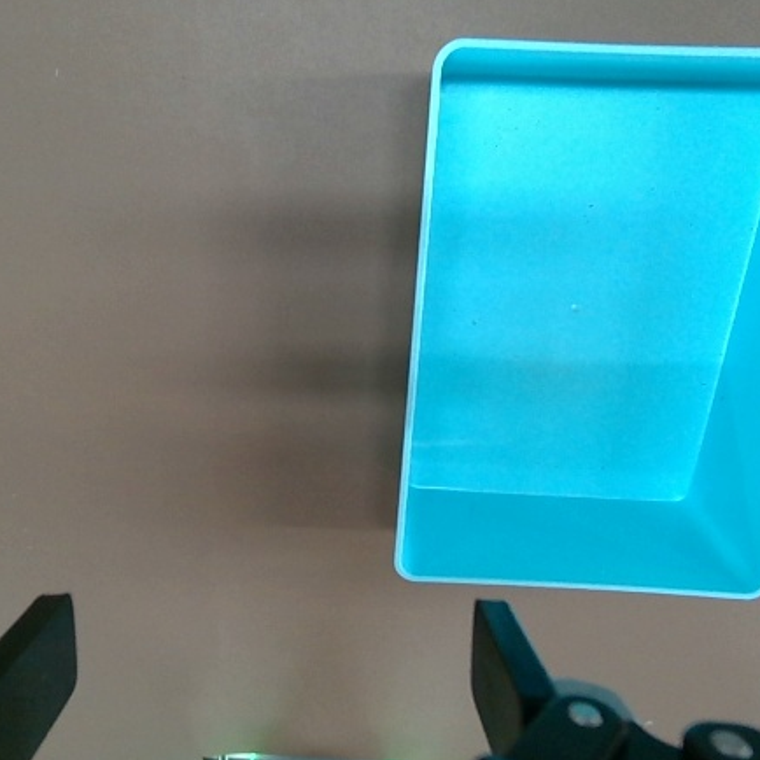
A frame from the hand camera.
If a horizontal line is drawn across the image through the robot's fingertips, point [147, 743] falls below it.
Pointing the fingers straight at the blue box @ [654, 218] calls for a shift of 234 millimetres to the right and 128 millimetres up.
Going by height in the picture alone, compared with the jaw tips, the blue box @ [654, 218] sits higher.
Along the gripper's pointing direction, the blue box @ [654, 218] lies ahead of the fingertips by 301 millimetres.
